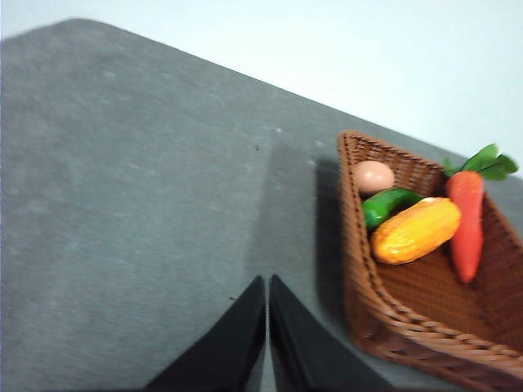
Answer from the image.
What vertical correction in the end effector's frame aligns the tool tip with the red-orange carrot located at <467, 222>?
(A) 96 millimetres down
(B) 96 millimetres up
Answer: A
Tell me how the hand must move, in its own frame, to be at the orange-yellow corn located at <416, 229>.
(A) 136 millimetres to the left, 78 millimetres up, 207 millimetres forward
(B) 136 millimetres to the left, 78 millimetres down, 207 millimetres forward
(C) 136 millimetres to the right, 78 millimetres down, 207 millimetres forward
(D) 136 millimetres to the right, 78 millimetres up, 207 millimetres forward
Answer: C
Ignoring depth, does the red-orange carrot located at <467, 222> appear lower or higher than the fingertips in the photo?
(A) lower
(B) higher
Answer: B
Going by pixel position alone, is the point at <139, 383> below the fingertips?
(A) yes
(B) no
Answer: A
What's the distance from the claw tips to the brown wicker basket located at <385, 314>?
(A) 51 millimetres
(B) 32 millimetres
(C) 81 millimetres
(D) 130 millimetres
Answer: D
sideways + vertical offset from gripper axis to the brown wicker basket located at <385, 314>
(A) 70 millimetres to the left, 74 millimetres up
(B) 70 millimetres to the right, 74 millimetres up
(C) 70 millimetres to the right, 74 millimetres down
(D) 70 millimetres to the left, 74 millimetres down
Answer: C
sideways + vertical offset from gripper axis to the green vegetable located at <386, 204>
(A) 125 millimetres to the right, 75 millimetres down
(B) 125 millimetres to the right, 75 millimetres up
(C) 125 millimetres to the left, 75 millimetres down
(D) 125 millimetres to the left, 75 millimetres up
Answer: A
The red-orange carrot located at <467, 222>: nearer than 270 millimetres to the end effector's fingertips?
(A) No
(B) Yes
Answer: A
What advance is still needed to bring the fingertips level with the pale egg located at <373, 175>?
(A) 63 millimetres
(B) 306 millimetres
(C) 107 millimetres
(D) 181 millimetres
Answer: B
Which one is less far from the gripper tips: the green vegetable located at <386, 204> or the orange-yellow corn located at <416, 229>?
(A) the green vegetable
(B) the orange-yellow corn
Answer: B
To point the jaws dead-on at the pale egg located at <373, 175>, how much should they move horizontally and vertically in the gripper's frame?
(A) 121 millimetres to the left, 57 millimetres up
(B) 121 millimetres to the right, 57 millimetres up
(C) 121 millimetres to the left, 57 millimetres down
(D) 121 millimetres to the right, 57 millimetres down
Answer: D
